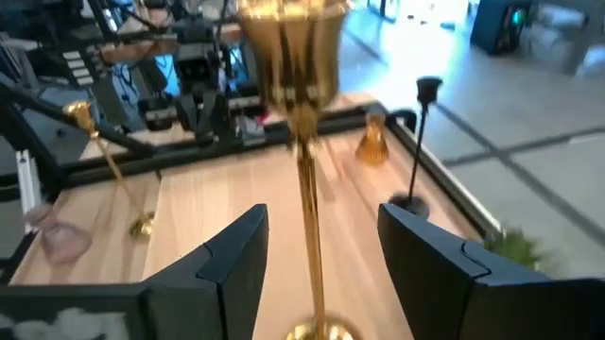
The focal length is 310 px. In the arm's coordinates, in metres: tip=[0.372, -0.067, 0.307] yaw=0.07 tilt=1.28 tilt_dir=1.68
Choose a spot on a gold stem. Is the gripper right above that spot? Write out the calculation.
Gold stem: at (307, 189)
Spot straight below the gripper: below the image
Error right in the image ≈ -0.008 m
Error up in the image ≈ 0.013 m
Image right, in the arm's axes = (cos(yaw), sin(yaw)) = (cos(0.07), sin(0.07)) = (0.998, 0.070)
Image up, in the arm's axes = (-sin(yaw), cos(yaw)) = (-0.070, 0.998)
Move = error right × image right + error up × image up = -0.008 × (0.998, 0.070) + 0.013 × (-0.070, 0.998) = (-0.009, 0.012) m
Goal = tip + move = (0.372, -0.067) + (-0.009, 0.012) = (0.363, -0.055) m
Length of the move = √((-0.009)² + 0.012²) = 0.015 m
Lined up (within 0.02 m)? 0.015 < 0.02, so yes
